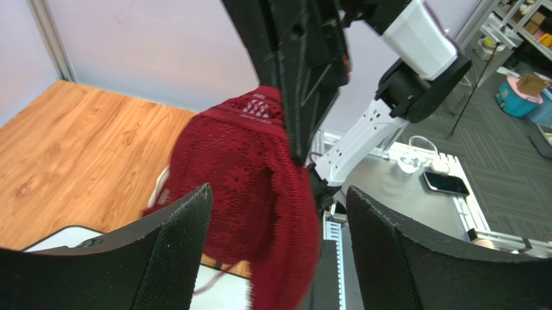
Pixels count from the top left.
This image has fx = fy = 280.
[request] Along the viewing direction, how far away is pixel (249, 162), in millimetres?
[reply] About 176mm.
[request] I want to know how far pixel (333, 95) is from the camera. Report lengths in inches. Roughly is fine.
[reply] About 8in.
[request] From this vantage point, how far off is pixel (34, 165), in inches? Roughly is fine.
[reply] About 25in.
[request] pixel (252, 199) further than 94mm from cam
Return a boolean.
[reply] True
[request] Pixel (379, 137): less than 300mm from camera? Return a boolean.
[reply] False
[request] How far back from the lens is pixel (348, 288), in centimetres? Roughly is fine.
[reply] About 60cm.
